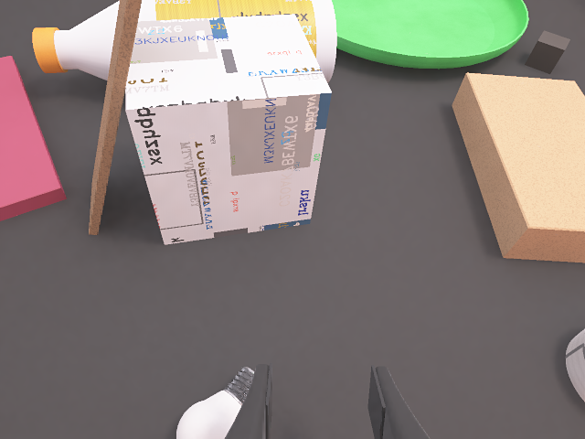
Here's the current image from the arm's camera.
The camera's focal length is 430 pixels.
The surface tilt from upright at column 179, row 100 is 89 deg.
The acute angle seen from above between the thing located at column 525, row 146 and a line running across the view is 89 deg.
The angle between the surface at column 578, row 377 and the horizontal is 87 deg.
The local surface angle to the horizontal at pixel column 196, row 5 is 10 deg.
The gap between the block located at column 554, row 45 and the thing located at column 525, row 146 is 0.063 m.
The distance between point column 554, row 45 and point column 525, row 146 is 0.169 m.
